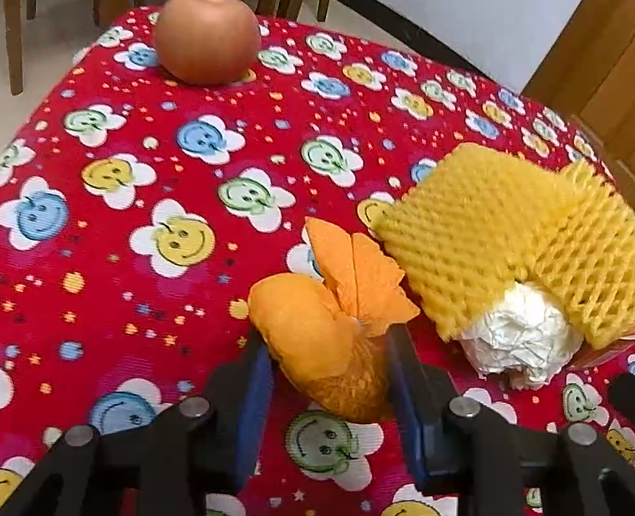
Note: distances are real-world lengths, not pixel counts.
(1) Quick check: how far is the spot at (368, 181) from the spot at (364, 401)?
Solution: Roughly 15.3 cm
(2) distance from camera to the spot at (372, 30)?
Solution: Roughly 174.0 cm
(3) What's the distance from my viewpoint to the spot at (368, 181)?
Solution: Roughly 23.0 cm
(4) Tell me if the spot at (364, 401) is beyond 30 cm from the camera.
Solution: Nope
